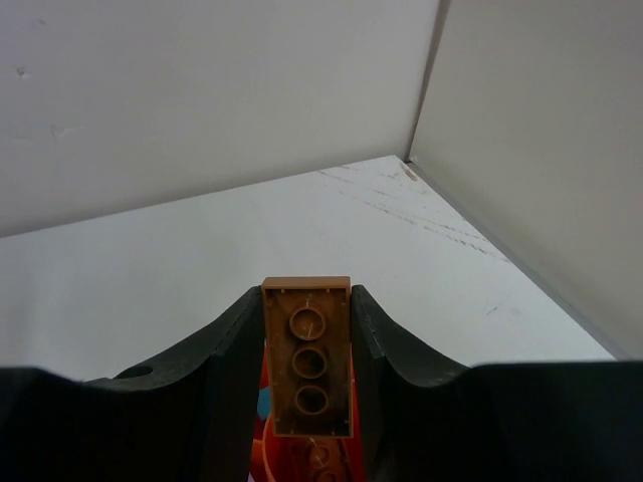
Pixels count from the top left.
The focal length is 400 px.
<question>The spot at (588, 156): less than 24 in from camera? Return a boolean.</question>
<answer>True</answer>
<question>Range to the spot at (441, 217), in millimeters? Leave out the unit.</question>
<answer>495</answer>
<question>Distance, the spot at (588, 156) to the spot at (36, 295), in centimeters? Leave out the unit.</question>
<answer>54.0</answer>
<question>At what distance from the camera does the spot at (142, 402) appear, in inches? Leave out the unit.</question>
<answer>1.9</answer>
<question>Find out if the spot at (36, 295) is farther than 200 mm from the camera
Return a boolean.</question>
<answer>True</answer>
